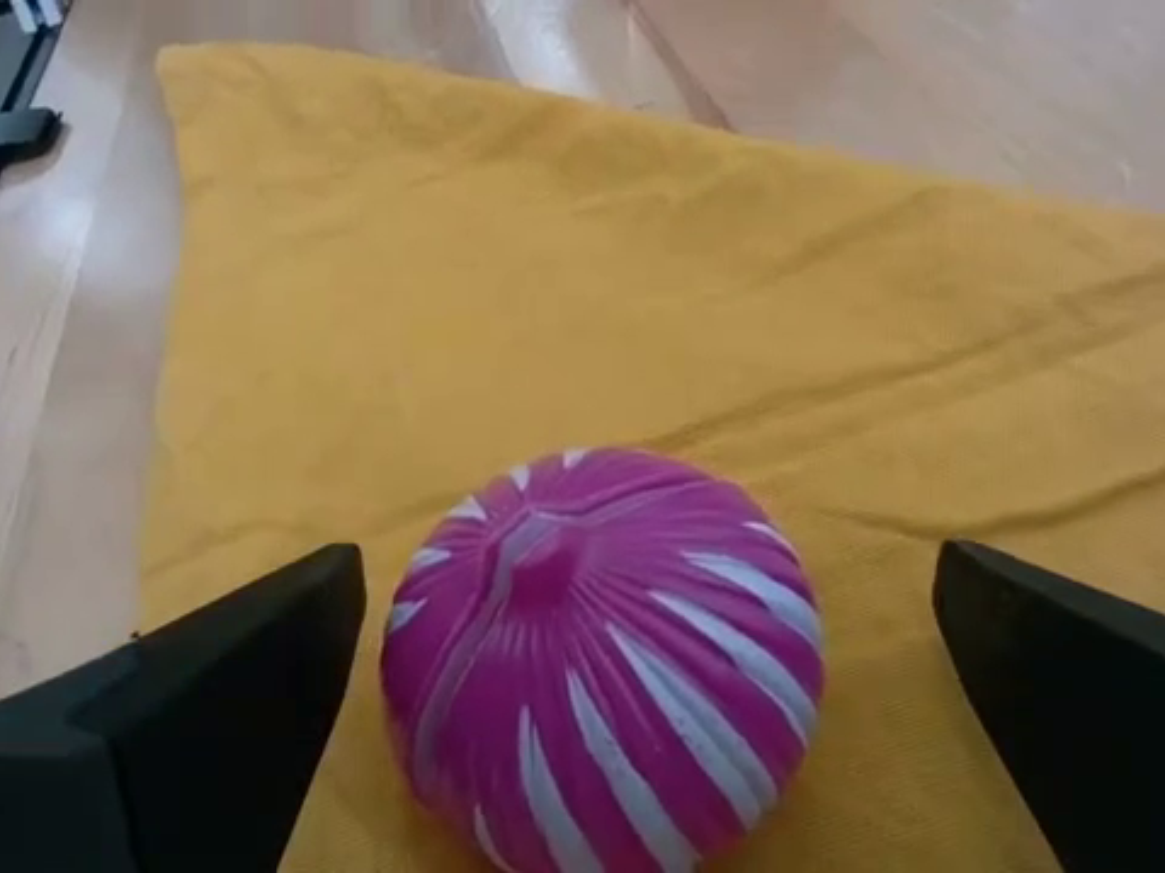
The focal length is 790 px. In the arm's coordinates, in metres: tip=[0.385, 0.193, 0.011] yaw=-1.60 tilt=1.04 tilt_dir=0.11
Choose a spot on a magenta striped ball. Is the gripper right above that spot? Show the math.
Magenta striped ball: at (605, 655)
Spot straight below the gripper: (646, 574)
Error right in the picture ≈ -0.002 m
Error up in the picture ≈ -0.019 m
Picture right, in the arm's axes = (cos(yaw), sin(yaw)) = (cos(-1.60), sin(-1.60)) = (-0.029, -1.000)
Picture up, in the arm's axes = (-sin(yaw), cos(yaw)) = (1.000, -0.029)
Move = error right × picture right + error up × picture up = -0.002 × (-0.029, -1.000) + (-0.019) × (1.000, -0.029) = (-0.019, 0.003) m
Goal = tip + move = (0.385, 0.193) + (-0.019, 0.003) = (0.366, 0.196) m
Length of the move = √((-0.019)² + 0.003²) = 0.019 m
Lined up (within 0.02 m)? 0.019 < 0.02, so yes
